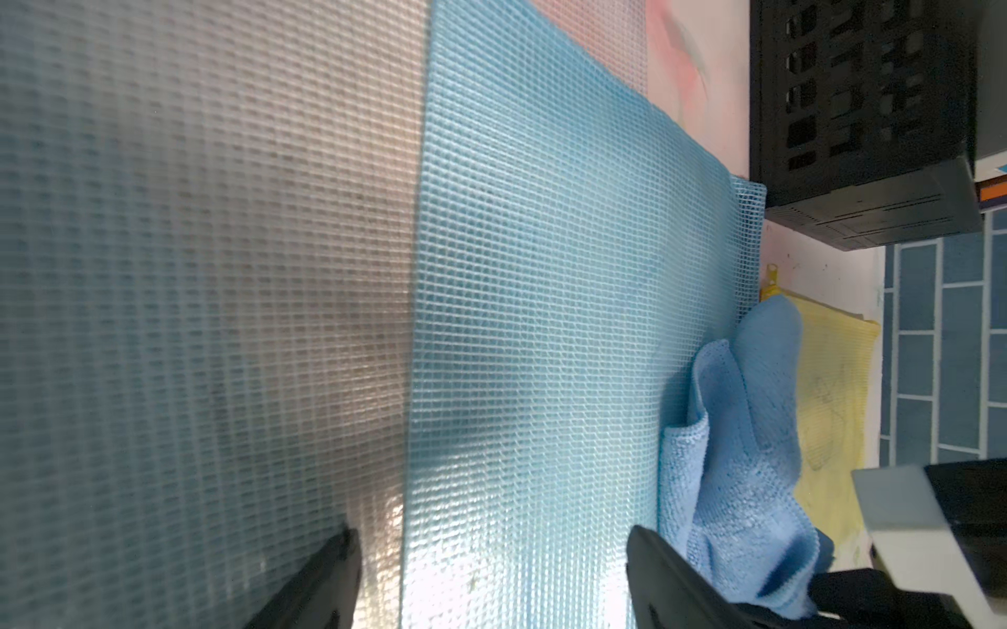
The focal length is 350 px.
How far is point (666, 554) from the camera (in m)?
0.08
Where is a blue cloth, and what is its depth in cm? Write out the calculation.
Pixel: (732, 518)
Edge pixels: (660, 467), (800, 456)
Size in pixels = √((800 − 660)² + (467 − 456)²) = 140 px
Real size ≈ 6.8 cm
Distance from the camera = focal length × real size / size in pixels = 350 × 6.8 / 140 = 17.0 cm
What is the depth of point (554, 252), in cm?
13.2
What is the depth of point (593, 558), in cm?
15.0
